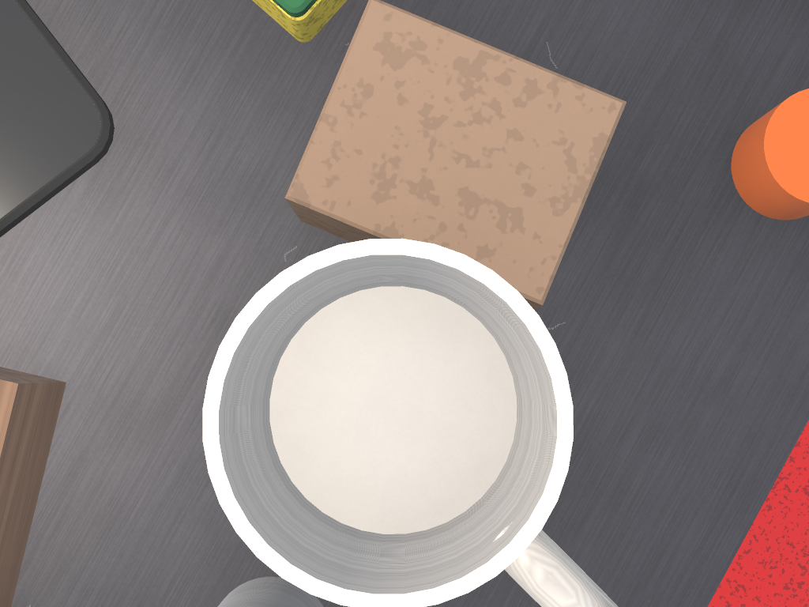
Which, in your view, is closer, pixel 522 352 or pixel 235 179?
pixel 522 352

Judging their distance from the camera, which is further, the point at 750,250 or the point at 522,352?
the point at 750,250

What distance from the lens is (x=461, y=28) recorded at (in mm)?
353

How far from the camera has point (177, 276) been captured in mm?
350

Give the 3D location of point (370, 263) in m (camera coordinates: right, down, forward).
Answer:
(-0.007, -0.008, 0.271)

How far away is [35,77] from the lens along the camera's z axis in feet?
1.129

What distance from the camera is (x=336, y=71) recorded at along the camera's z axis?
352mm

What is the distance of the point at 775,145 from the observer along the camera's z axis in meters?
0.319

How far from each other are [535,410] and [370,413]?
0.062 metres

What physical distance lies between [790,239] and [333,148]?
124 millimetres

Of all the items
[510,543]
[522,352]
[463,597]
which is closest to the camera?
[510,543]

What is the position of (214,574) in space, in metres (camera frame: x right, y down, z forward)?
(-0.048, 0.068, 0.346)

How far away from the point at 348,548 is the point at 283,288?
7.6cm

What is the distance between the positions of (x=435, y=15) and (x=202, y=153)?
6.9 cm

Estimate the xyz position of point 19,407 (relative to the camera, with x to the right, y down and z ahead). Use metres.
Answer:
(-0.087, 0.023, 0.311)

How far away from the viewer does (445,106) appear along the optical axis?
0.304m

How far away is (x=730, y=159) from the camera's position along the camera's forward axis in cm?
35.1

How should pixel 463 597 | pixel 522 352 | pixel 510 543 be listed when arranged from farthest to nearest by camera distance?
1. pixel 463 597
2. pixel 522 352
3. pixel 510 543

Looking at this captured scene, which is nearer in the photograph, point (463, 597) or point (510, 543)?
point (510, 543)

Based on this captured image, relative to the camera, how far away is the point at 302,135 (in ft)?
1.153

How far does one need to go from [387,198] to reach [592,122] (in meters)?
0.048

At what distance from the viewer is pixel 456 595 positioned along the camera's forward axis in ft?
0.819
